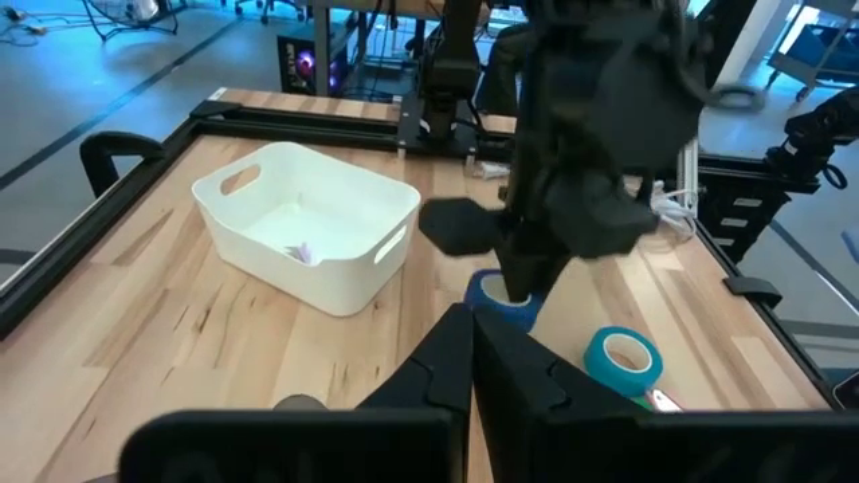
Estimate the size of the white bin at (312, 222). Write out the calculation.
Physical size ≈ 22.1 cm
Opposite edges: (192, 185), (404, 262)
Apparent size = sqrt((404 - 192)^2 + (262 - 185)^2) = 226 px
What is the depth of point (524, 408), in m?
0.065
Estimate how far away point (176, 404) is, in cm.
32.9
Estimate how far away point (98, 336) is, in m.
0.367
